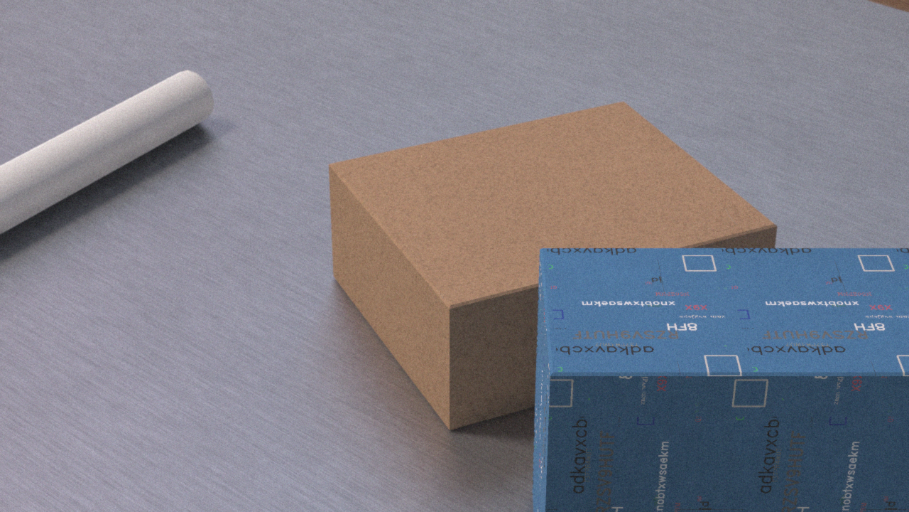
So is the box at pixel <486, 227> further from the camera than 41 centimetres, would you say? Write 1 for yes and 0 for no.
1
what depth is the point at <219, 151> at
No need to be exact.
approximately 78 centimetres
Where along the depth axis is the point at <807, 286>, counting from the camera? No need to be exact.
approximately 50 centimetres
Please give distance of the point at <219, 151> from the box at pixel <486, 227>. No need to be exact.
approximately 21 centimetres
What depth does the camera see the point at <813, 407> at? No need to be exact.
approximately 47 centimetres
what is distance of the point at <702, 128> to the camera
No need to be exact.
approximately 80 centimetres
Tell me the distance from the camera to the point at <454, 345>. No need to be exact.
approximately 58 centimetres
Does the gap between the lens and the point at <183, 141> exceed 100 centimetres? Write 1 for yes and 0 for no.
0
